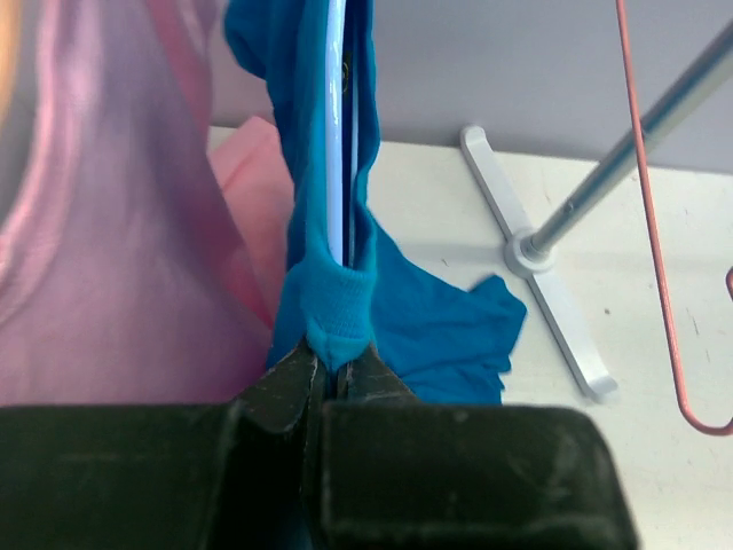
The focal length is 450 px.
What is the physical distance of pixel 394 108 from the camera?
0.571 meters

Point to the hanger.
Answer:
[338,138]

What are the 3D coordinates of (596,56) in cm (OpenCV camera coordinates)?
(25.5, -23.8, 47.5)

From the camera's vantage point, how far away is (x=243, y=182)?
0.560 metres

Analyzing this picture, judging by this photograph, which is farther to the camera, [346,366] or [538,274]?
[538,274]

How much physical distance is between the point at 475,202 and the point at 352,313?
0.509 metres

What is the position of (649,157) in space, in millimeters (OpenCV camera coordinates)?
(402, -168, 613)

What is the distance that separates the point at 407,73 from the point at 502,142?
17.8cm

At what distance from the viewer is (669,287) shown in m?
0.561

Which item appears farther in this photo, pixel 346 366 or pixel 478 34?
pixel 478 34

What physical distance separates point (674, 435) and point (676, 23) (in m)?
0.431

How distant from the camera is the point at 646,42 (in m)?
0.454

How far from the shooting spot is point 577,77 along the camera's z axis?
0.504 metres

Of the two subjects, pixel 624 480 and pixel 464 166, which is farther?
pixel 464 166

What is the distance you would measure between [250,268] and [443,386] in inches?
9.52

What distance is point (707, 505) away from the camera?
0.474 meters

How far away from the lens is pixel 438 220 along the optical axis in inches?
22.46

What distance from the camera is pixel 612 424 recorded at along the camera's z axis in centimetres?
49.7
